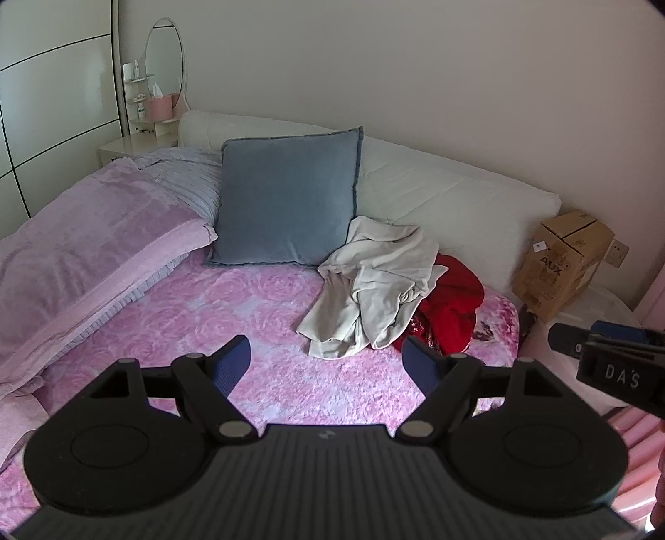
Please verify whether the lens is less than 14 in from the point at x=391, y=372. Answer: no
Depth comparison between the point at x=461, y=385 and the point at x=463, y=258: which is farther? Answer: the point at x=463, y=258
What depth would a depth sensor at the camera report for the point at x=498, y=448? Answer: 1.9 in
